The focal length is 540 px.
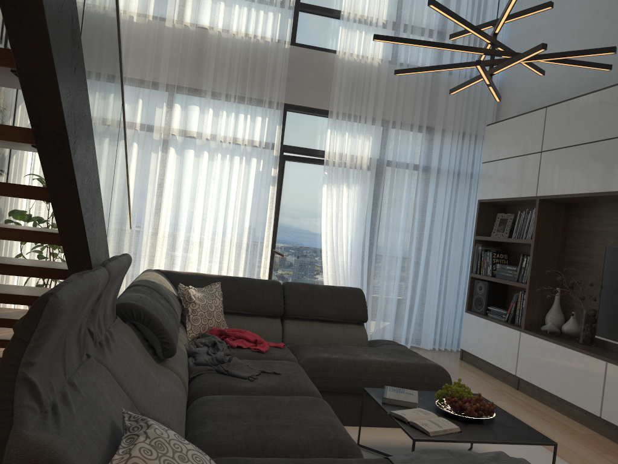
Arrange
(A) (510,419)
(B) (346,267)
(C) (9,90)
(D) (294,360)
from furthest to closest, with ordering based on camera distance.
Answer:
(B) (346,267), (C) (9,90), (D) (294,360), (A) (510,419)

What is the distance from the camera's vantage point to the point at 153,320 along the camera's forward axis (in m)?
2.37

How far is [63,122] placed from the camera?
1564 mm

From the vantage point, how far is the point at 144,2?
5160 mm

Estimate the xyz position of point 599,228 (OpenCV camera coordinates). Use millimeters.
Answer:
(2358, -27, 4342)

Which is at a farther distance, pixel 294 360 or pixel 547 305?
pixel 547 305

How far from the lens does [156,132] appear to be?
524cm

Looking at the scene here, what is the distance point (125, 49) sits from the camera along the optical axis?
208 inches

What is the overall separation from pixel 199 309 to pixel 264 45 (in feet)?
10.5

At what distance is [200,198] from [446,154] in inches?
106

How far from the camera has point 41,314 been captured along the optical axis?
1.07 m

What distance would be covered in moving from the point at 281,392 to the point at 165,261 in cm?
307

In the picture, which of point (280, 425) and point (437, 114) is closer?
point (280, 425)

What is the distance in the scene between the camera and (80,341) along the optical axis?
159cm

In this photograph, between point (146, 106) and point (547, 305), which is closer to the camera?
point (547, 305)

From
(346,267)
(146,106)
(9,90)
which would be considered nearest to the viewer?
(9,90)

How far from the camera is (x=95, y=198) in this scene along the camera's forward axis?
216 cm

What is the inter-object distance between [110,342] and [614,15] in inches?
185

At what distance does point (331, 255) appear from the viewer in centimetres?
549

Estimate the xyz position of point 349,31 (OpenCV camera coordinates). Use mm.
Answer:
(420, -2096, 5606)

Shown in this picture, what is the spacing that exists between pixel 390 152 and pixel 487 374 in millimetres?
2472

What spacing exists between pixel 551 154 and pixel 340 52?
2.38 m

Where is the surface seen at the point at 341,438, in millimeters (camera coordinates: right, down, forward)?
(121, 771, 2001)
